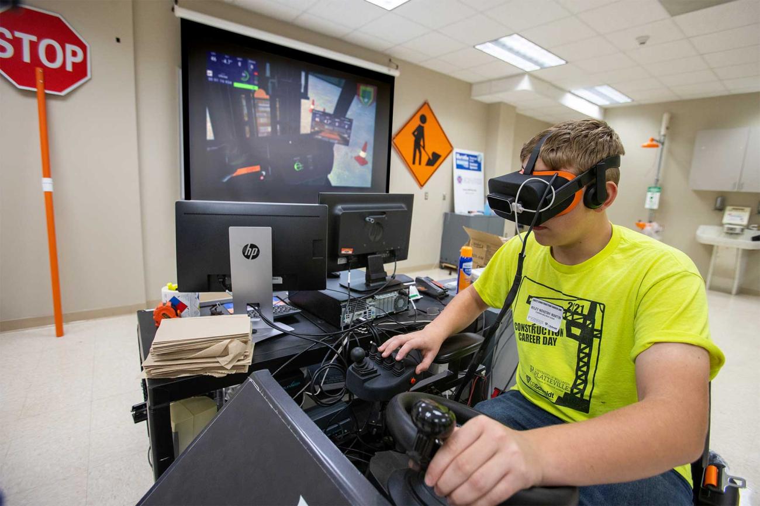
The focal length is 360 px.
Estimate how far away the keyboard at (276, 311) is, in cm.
154.1
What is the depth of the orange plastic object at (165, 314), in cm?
129.7
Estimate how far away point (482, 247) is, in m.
2.318
